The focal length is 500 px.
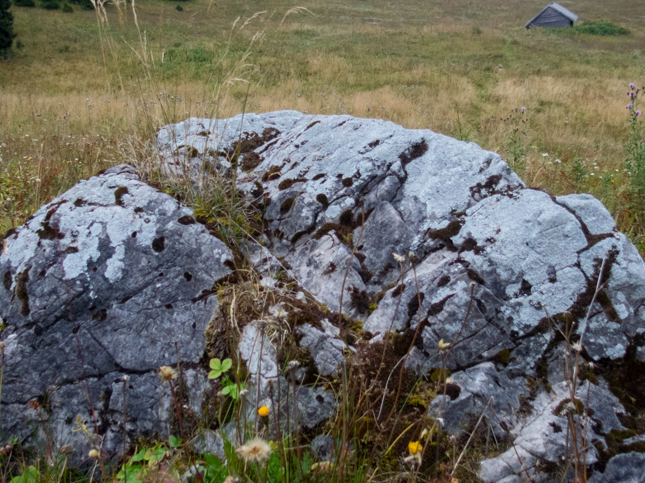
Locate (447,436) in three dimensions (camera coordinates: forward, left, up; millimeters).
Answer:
(1749, -443, -682)

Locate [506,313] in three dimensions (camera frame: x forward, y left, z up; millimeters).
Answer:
(1934, -727, -280)

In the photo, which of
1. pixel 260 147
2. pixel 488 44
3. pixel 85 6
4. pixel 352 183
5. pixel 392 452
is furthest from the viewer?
pixel 85 6

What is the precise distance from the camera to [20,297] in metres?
2.23

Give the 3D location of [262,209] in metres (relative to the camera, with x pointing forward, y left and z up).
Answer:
(2.80, 0.33, 0.18)

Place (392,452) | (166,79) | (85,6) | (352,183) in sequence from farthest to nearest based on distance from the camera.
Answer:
1. (85,6)
2. (166,79)
3. (352,183)
4. (392,452)

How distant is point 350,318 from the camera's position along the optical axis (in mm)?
2190

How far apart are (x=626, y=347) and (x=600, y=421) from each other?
0.33 meters

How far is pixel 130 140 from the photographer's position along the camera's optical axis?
3.38 metres

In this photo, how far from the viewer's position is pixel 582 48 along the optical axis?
25.5 m

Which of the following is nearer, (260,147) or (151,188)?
(151,188)

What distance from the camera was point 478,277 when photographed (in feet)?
6.68

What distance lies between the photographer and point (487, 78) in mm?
16825

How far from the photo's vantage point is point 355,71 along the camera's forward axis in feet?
57.2

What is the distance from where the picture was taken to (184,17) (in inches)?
1156

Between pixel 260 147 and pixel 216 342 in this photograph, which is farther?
pixel 260 147

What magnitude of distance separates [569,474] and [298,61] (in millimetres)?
19087

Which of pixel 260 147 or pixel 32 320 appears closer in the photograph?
pixel 32 320

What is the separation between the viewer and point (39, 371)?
2118 millimetres

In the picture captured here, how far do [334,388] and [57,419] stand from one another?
1.10 m

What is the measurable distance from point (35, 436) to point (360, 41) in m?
25.3

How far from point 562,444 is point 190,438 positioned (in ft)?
4.30

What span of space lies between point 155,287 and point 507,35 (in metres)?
30.1
